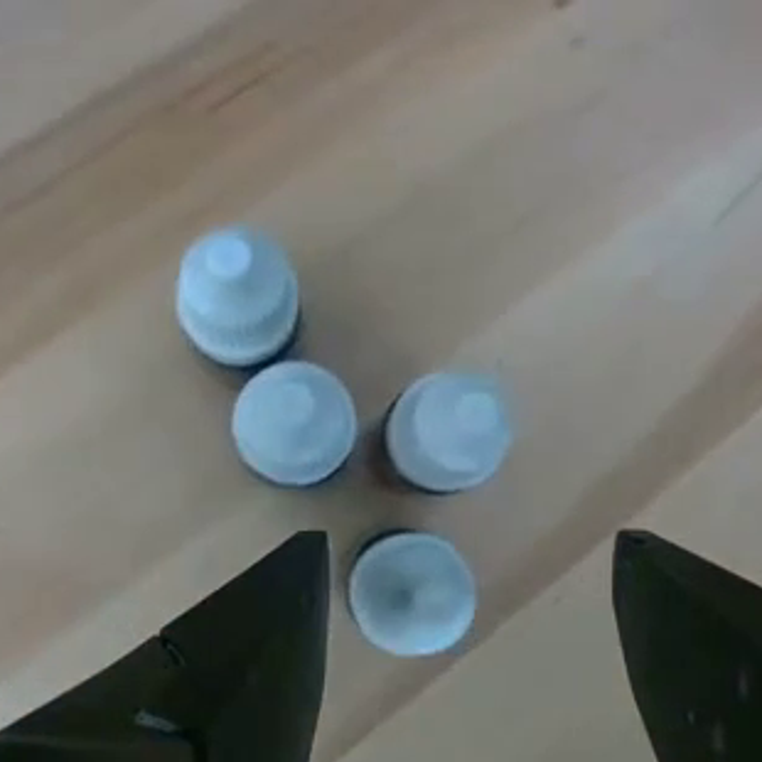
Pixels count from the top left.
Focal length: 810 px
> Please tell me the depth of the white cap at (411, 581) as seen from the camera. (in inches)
About 4.4 in from the camera.
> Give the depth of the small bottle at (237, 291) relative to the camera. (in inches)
It's about 4.1 in away.
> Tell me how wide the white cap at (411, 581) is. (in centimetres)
1.8 cm, roughly.
